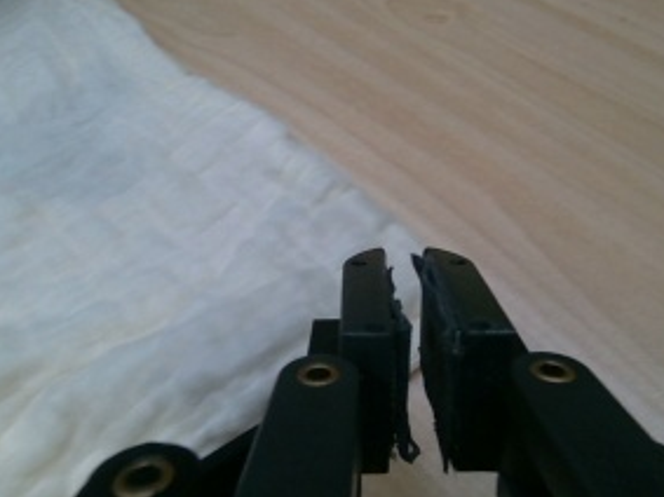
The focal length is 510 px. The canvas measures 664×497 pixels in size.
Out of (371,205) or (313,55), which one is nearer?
(371,205)

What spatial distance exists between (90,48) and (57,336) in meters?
0.127

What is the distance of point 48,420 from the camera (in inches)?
5.29

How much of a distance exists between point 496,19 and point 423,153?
8.2cm

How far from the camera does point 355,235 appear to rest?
159 mm

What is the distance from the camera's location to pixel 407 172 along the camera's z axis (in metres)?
0.171

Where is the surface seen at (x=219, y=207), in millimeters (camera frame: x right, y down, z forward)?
(-36, -13, 167)

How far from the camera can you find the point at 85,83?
20.3 cm

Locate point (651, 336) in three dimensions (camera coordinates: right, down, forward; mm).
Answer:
(89, 24, 136)

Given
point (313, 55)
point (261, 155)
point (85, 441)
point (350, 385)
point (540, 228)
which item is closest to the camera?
point (350, 385)

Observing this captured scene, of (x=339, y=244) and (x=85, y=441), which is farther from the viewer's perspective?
(x=339, y=244)

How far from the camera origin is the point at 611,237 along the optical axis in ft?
0.503

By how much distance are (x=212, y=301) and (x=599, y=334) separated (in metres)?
0.110

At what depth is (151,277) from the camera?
155 mm

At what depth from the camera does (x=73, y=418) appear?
134mm

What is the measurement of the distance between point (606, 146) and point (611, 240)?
40 mm

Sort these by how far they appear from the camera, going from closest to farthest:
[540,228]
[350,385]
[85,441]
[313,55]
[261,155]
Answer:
[350,385]
[85,441]
[540,228]
[261,155]
[313,55]

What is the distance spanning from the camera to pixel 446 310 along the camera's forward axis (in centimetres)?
7.9

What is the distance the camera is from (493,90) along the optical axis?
0.620 feet

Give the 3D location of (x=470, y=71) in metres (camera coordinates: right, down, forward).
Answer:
(0.054, -0.069, 0.195)

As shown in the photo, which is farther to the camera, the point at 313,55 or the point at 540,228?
the point at 313,55

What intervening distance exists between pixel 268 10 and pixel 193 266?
12.6cm

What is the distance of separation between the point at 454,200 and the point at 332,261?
0.045 metres
